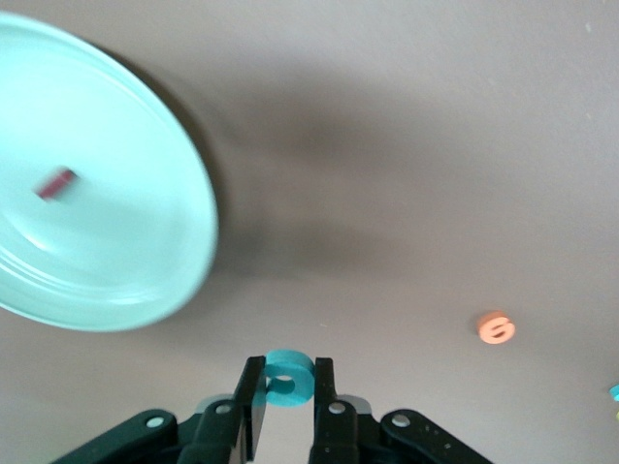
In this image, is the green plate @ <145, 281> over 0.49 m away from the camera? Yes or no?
No
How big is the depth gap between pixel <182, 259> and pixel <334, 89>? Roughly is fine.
~0.04 m
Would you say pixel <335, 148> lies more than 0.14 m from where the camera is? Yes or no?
Yes
